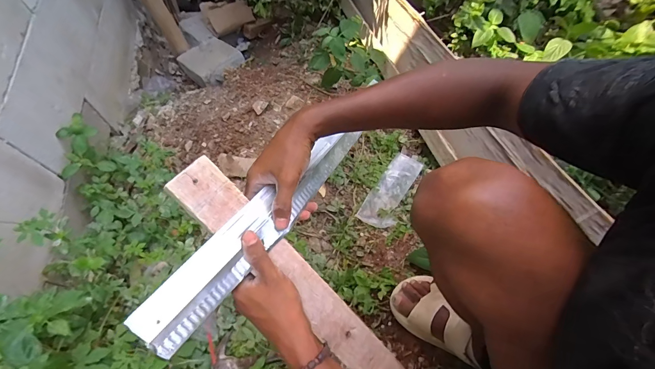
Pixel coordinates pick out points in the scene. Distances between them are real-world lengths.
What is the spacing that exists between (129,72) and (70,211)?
617mm

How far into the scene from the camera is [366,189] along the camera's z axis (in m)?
0.834

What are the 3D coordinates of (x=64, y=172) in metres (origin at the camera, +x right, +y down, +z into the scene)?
(-0.618, -0.029, 0.732)

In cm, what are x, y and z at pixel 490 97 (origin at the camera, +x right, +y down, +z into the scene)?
(19.2, -10.3, 36.7)

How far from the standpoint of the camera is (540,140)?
0.315 metres

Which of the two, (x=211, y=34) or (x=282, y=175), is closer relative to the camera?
(x=282, y=175)

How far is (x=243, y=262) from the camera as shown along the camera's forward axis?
358 millimetres

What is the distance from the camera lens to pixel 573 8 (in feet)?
2.803

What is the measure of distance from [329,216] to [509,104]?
0.511 metres

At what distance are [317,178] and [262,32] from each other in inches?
47.84

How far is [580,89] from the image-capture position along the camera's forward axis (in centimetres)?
28.3

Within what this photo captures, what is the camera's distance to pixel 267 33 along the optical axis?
1.401 metres

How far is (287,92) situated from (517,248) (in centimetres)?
78.0

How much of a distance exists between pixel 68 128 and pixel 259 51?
815mm

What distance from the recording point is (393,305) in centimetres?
63.9

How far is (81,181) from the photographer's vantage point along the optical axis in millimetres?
799

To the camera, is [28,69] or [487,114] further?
[28,69]

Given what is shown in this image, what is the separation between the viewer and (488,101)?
37.1 centimetres

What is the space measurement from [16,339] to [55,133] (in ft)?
1.708

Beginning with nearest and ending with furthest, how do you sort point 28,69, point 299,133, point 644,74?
point 644,74, point 299,133, point 28,69

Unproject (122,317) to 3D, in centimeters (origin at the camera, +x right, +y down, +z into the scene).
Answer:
(-44.6, 28.9, 68.0)

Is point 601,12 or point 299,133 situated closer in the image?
point 299,133

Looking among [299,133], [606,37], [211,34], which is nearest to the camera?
[299,133]
